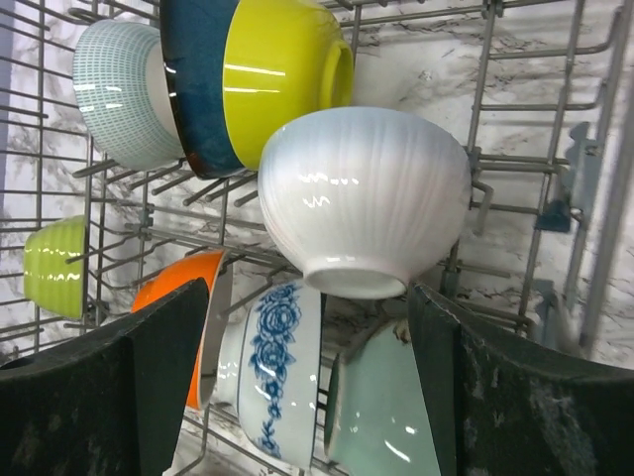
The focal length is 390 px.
**Question:** I'm aiming for the yellow-green bowl at <53, 283>: left or right from here?
[a] left [b] right
**Answer:** a

**Question:** side-to-side offset of the dish rack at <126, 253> from fingertips
[a] 22.5 cm left [b] 22.5 cm right
**Answer:** a

**Question:** How far laterally do the gripper fingers have to travel to be aligned with the white bowl at <364, 187>?
[a] 2.5 cm left [b] 2.5 cm right
**Answer:** b

**Question:** How much space is there between your fingertips and the yellow bowl at <289, 68>?
[a] 25.7 cm [b] 12.2 cm [c] 5.8 cm [d] 53.9 cm
**Answer:** b

**Question:** Report fingertip-to-dark teal bowl at <194, 25> range.
[a] 8.2 cm [b] 15.4 cm
**Answer:** b

**Question:** How far to go forward till I'm level with the dish rack?
[a] 10.9 cm [b] 39.2 cm [c] 74.5 cm [d] 20.6 cm
**Answer:** d

